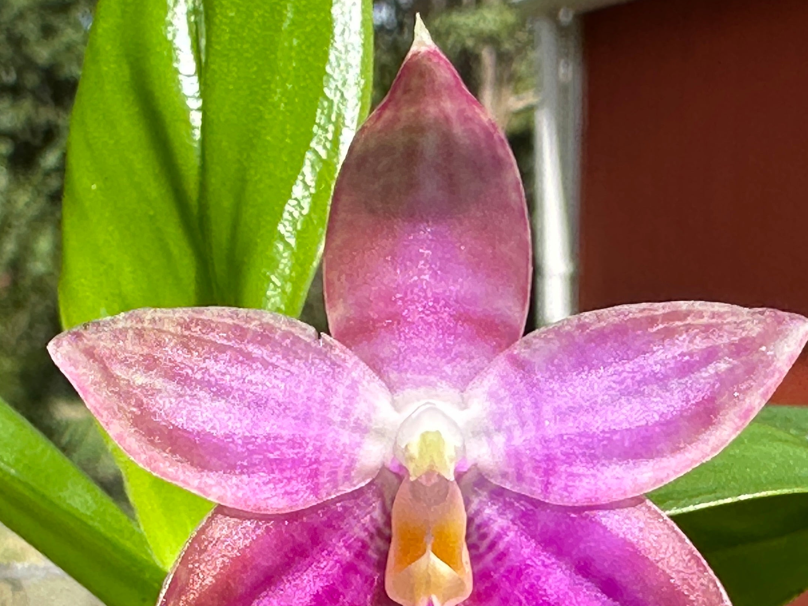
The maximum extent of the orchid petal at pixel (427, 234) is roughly 1 in.
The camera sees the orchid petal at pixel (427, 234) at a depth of 5 in.
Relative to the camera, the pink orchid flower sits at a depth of 5 in.
